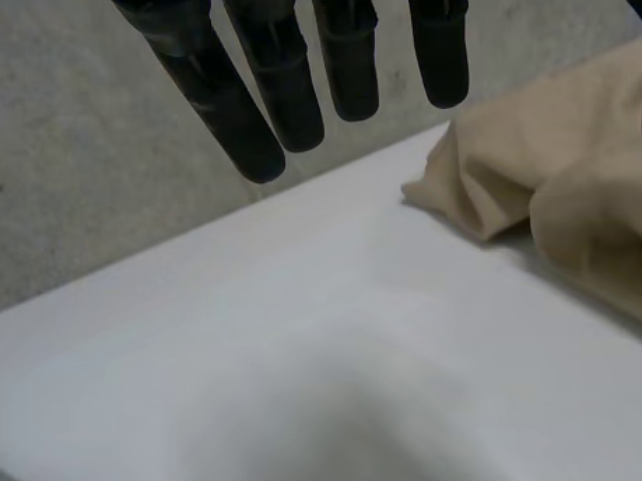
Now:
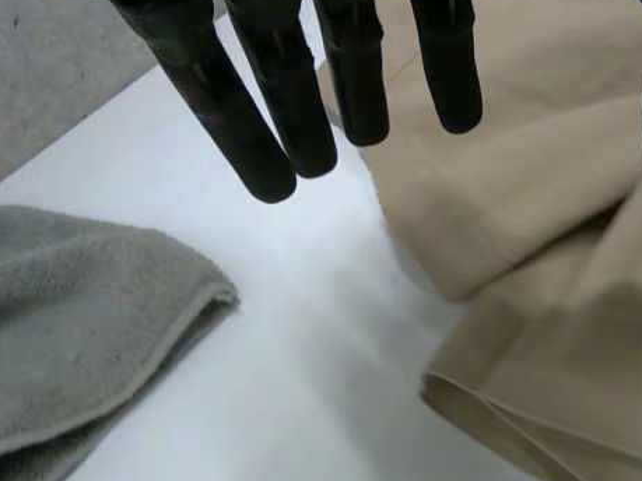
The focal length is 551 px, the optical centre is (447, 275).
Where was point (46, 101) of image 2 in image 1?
out of view
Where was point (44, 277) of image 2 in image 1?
out of view
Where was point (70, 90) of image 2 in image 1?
[32, 263]
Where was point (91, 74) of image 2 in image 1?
[63, 251]
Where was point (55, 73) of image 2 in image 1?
[21, 244]
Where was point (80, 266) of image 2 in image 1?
out of view
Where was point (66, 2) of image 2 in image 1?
[64, 177]
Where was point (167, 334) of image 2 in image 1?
out of view
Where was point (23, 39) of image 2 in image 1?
out of view
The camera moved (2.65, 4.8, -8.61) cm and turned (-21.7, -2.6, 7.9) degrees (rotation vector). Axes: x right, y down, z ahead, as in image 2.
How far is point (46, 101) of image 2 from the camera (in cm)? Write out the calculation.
Match in image 1: out of view, so can't triangulate
Estimated depth ~ 57.6 cm
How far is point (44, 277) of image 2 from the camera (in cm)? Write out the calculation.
Match in image 1: out of view, so can't triangulate
Estimated depth ~ 32.7 cm
